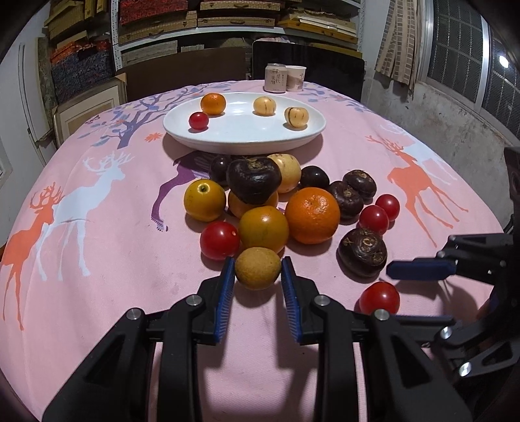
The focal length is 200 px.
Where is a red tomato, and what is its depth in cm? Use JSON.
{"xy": [219, 238], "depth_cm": 13.5}
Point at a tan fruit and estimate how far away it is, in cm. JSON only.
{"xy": [257, 267], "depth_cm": 11.2}
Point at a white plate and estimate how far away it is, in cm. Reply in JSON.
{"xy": [240, 132], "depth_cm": 28.7}
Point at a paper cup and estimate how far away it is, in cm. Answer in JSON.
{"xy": [295, 72], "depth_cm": 48.1}
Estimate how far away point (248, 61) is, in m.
1.116
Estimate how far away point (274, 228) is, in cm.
13.7
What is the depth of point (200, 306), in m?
0.075
